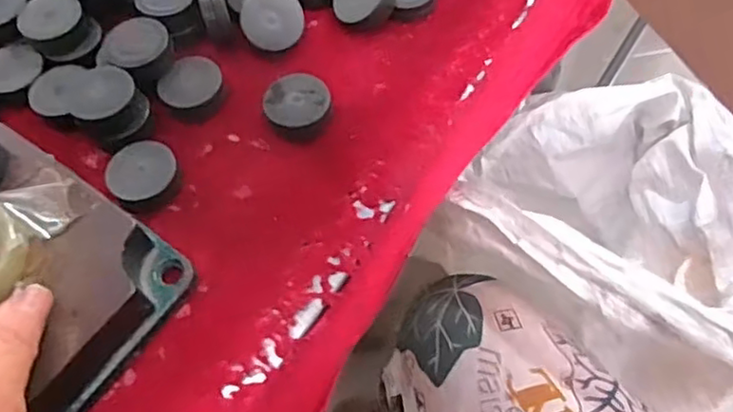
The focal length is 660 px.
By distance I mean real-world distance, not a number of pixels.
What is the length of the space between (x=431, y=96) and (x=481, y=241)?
4.53 inches

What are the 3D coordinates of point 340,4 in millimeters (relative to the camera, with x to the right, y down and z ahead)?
(-14, -107, 348)

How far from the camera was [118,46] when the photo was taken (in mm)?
335

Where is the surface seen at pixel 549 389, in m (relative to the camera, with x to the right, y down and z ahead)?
(0.107, 0.107, 0.384)

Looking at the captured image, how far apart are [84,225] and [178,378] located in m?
0.075

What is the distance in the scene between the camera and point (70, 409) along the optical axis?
25.9cm

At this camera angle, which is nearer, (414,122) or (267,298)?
(267,298)

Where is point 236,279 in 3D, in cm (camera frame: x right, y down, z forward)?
(-5.7, 3.2, 28.9)

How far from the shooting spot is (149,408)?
26.1 centimetres

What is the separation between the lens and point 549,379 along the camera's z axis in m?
0.388

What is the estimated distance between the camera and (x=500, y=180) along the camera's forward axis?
0.602m

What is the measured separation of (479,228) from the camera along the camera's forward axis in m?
0.404

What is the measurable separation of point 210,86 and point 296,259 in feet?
0.351

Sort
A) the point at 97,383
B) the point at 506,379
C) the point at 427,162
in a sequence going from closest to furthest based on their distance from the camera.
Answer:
the point at 97,383 → the point at 427,162 → the point at 506,379

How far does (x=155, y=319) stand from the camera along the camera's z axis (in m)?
0.274

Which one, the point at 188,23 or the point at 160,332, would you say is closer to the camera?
the point at 160,332

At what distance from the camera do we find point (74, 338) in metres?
0.250

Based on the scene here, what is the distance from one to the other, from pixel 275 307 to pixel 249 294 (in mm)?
14

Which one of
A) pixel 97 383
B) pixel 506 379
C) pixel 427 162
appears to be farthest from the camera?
pixel 506 379

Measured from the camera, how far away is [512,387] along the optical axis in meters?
0.388

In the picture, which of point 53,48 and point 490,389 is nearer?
point 53,48

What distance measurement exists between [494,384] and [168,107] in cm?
24.3

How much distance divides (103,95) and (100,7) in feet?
0.224
